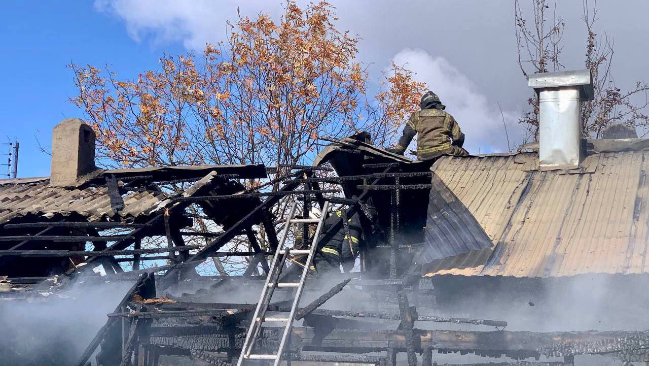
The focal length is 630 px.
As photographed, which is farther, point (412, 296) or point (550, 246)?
point (412, 296)

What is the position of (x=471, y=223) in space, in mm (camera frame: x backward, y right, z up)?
(-9711, 2263, -625)

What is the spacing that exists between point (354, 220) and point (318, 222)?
2.02 meters

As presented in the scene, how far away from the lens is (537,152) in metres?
11.5

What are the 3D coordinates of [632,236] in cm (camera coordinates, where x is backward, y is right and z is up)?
(-853, 417, -72)

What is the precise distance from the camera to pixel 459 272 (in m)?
8.61

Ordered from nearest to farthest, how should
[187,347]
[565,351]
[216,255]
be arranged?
1. [565,351]
2. [187,347]
3. [216,255]

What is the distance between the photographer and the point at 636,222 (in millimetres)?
8820

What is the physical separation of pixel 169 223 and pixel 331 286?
296 cm

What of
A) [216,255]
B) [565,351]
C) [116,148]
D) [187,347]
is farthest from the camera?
[116,148]

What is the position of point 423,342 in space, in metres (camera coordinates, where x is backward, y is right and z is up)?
(-7.81, 1.22, -1.97)

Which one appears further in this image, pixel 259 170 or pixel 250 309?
pixel 259 170

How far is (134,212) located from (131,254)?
660 millimetres

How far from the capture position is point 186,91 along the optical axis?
59.0 feet

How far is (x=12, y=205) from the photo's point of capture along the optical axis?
10875 mm

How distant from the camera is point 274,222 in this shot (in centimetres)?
1648

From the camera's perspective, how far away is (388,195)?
459 inches

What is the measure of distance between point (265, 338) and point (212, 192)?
3108 millimetres

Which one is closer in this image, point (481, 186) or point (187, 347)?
point (187, 347)

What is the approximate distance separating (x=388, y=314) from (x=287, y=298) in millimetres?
3824

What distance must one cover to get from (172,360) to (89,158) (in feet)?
14.3

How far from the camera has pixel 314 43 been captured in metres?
17.9

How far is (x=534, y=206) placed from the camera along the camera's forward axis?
10016mm
